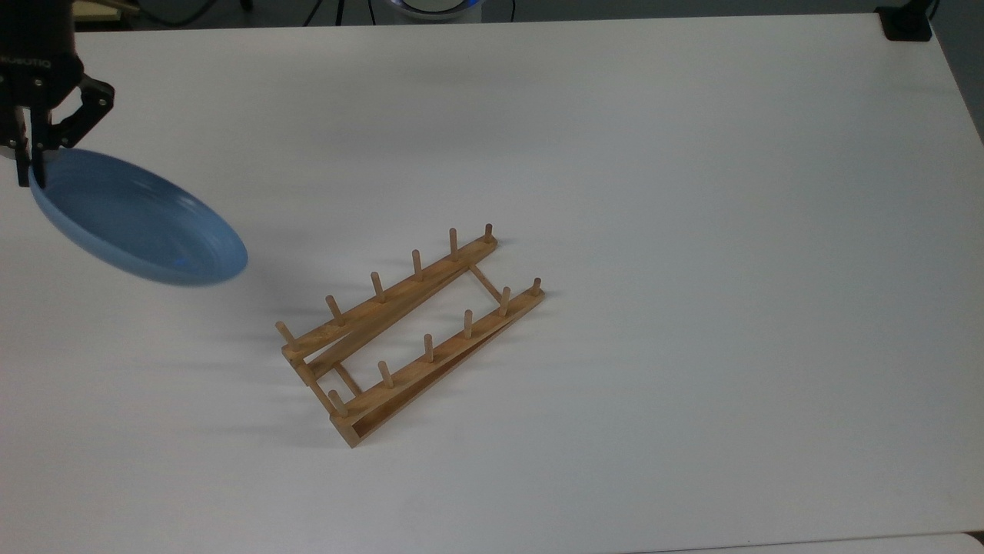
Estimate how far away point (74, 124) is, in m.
0.561
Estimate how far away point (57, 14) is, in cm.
49.9
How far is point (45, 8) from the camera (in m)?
0.488
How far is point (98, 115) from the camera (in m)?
0.563
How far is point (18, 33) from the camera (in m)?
0.486
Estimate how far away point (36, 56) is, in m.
0.502
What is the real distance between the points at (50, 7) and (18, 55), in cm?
4.2
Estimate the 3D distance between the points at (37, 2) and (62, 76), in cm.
6.8
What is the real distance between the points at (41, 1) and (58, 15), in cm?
1.7
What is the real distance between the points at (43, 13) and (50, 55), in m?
0.032
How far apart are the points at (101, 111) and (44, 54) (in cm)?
6.5
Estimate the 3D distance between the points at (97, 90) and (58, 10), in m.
0.073
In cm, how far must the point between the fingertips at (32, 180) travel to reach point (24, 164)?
2.2
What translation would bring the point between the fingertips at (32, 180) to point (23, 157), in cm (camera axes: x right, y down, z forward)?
0.8, -1.6, -2.4
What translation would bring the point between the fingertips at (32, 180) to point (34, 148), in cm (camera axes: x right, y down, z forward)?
2.1, -2.3, -2.8
